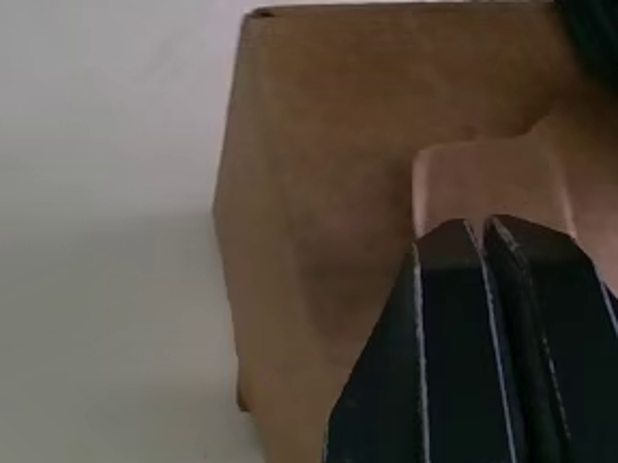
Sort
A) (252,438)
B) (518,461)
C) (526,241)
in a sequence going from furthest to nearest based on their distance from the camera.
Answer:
(252,438)
(526,241)
(518,461)

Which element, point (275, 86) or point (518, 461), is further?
point (275, 86)

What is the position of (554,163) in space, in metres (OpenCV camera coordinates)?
(0.033, -0.009, 0.110)

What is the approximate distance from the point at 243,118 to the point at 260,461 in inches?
2.61

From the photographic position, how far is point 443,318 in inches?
2.87

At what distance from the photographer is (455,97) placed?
4.49 inches

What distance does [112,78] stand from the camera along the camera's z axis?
0.18 metres

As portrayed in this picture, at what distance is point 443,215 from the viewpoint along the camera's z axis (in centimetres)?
10.6

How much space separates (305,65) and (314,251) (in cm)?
2.7

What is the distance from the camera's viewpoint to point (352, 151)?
0.361 feet

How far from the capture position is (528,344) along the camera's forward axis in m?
0.07

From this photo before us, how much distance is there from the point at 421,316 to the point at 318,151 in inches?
1.62

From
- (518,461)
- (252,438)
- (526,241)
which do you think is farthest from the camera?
(252,438)

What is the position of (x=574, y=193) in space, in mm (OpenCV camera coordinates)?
(35, -5, 108)

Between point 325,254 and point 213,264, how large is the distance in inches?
2.62

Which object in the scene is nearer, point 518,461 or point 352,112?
point 518,461

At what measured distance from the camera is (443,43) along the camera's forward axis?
11.7 cm

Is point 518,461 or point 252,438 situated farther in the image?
point 252,438

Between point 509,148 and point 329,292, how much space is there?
32mm

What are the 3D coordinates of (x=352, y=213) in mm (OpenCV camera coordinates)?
(6, -2, 107)

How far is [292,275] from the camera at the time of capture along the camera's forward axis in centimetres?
10.7

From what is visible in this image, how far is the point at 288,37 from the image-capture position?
0.380 feet
